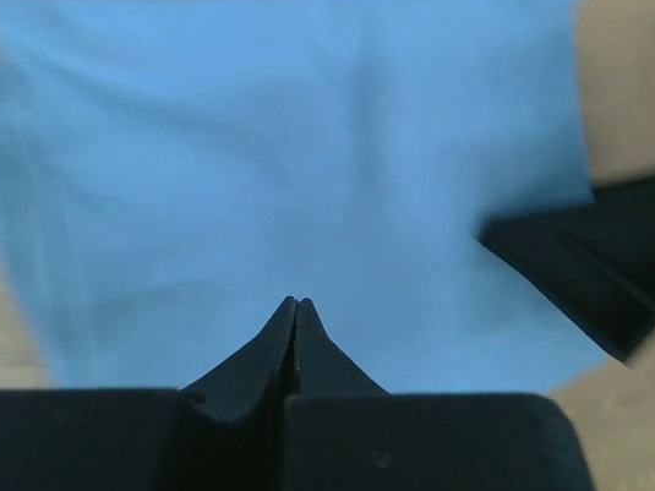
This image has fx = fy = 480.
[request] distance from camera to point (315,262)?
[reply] Approximately 9.3 inches.
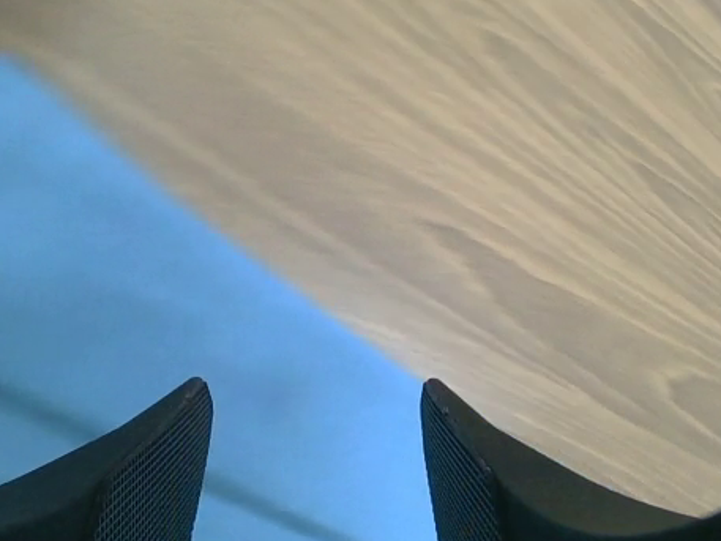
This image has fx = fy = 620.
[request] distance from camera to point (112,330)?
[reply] Approximately 8.3 inches.
